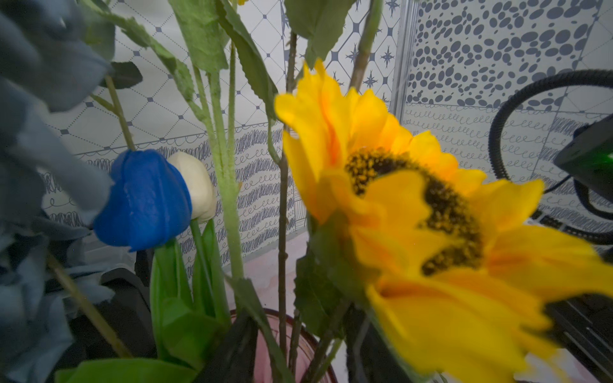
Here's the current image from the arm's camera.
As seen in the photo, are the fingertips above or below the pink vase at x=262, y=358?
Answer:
Above.
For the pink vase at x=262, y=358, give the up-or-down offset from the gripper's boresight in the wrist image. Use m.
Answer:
Down: 0.038m.
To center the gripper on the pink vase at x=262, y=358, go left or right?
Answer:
Left.
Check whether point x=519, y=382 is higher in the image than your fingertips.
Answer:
No.
